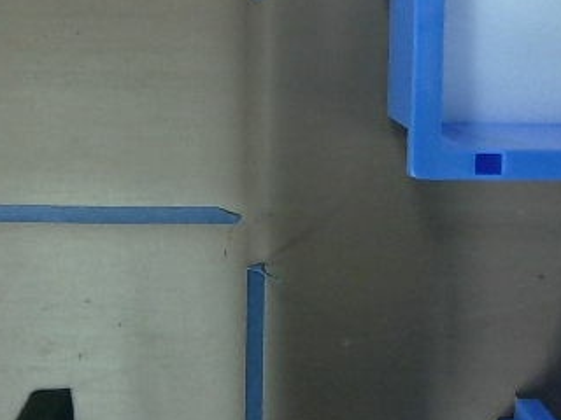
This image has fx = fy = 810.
depth reading for the spot at (93, 412): 48.5 centimetres
the spot at (221, 58) depth estimate: 44.7 centimetres
d(the spot at (48, 224), the spot at (356, 91)): 19.2 centimetres
